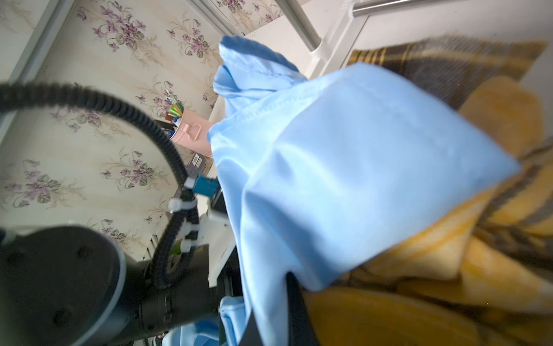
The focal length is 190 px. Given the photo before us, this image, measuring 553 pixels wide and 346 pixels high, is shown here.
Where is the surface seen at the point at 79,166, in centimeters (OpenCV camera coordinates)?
(-54.7, -1.4, 53.3)

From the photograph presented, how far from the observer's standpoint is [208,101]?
2.378ft

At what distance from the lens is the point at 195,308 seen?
0.163 meters

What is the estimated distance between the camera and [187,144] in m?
0.509

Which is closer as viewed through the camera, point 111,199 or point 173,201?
point 173,201

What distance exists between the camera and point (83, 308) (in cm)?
9.5

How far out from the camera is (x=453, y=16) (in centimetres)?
23.2

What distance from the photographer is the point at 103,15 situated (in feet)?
1.676

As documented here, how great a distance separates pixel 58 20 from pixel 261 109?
658 millimetres

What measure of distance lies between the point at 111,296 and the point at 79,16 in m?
0.700

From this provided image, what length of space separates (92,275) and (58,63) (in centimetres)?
65.5

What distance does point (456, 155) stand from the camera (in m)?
0.053

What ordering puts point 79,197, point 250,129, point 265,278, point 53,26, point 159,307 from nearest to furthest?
point 265,278, point 250,129, point 159,307, point 53,26, point 79,197

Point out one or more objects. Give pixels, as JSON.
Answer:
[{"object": "blue shirt", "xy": [344, 168]}]

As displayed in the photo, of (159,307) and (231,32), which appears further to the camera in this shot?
(231,32)

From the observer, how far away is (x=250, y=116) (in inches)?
4.73

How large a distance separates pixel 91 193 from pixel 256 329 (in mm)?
727

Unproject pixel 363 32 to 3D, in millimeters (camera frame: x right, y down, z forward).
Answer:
(141, -214, 319)
